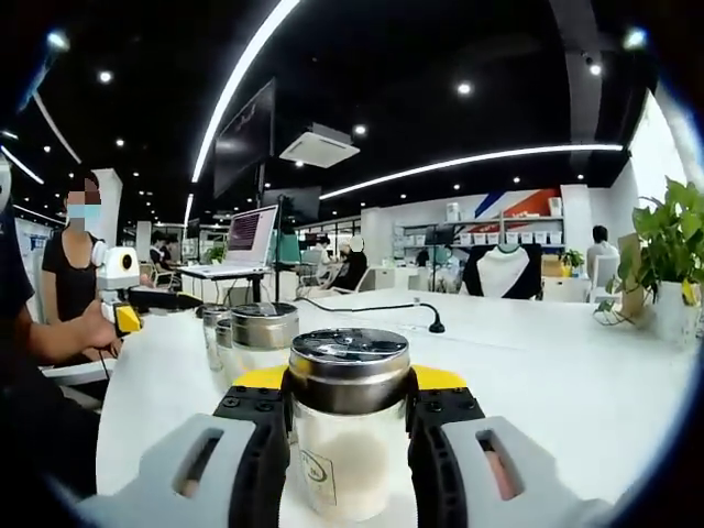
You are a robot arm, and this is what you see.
Input: At what distance from the camera does the surface at column 436, row 121 appear in meters? Roughly is fine. Number only.
Output: 2.7
Input: I'd like to know which is nearer the camera: the surface at column 460, row 183 or the surface at column 403, row 106.
Output: surface at column 403, row 106
Input: The surface at column 282, row 145 or the surface at column 510, row 167: which one is farther away from the camera?
Output: surface at column 510, row 167
